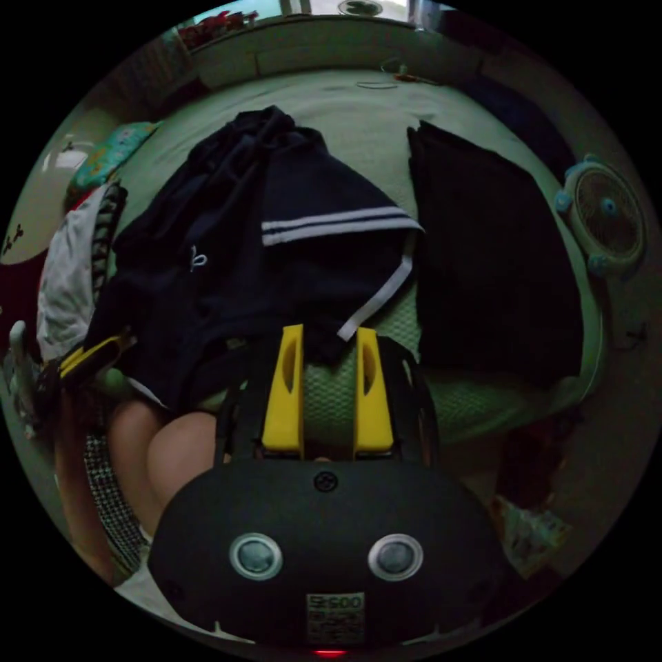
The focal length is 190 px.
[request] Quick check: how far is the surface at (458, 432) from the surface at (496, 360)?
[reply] Straight line: 111 mm.
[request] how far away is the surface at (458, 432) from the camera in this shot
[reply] I'd estimate 216 mm.
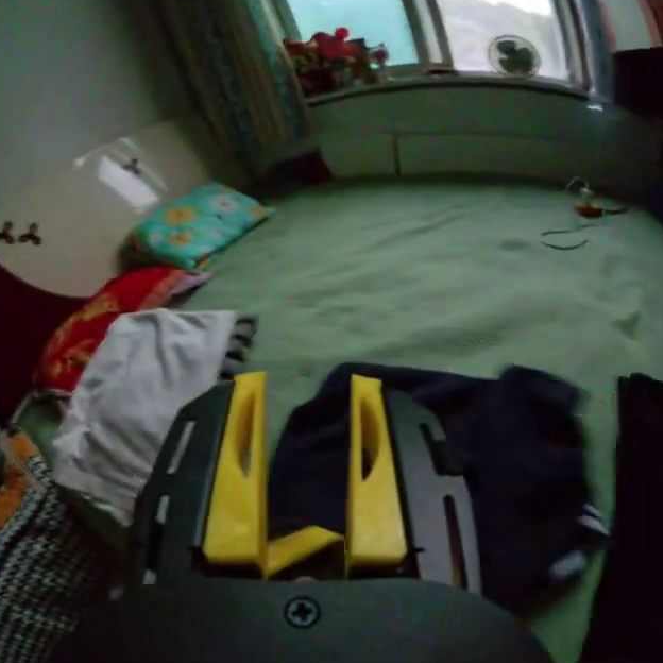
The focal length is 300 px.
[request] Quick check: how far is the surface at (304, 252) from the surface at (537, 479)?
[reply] Straight line: 869 mm.
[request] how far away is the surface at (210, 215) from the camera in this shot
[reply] I'd estimate 1172 mm.
